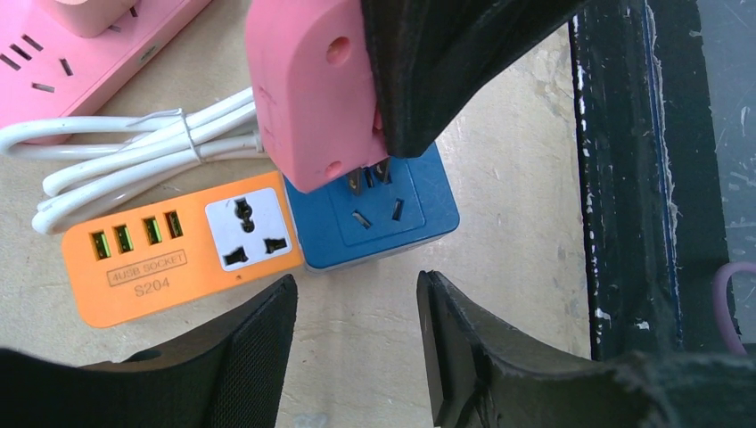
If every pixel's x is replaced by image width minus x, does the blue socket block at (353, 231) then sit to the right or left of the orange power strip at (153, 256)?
Left.
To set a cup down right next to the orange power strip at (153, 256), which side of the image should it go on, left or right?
Left.
